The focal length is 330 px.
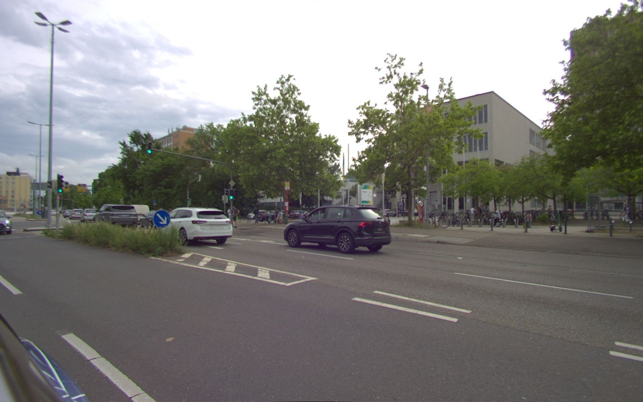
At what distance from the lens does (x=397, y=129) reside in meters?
22.9

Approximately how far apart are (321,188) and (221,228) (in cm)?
2245

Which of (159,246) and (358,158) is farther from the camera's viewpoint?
(358,158)

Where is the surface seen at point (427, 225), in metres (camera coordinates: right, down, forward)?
(6.80, 1.52, 20.51)

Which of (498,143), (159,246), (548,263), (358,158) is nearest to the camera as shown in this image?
(548,263)

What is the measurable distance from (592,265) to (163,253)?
12189mm

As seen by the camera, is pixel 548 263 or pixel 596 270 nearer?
pixel 596 270

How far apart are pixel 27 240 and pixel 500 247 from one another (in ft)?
67.9

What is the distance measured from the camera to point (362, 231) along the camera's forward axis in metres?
10.6

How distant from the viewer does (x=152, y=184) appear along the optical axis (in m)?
65.3

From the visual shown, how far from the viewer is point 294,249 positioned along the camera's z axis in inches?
478

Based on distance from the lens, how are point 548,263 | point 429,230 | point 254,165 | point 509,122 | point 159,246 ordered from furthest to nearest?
point 509,122 > point 254,165 > point 429,230 > point 159,246 > point 548,263

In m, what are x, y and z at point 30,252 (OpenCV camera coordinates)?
(-9.70, 1.73, 11.34)

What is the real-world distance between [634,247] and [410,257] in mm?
8407

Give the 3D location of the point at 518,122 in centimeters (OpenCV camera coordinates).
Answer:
(3764, -1407, 6215)

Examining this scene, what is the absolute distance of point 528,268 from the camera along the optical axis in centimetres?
854

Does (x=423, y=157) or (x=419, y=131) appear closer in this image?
(x=419, y=131)

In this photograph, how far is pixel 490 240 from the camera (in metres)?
14.6

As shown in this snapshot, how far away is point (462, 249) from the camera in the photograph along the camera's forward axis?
40.0 ft

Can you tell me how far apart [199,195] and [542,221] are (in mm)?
55909

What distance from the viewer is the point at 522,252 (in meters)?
11.2

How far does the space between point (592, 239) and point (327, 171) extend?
22840mm

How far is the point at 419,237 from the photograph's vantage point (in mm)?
15530
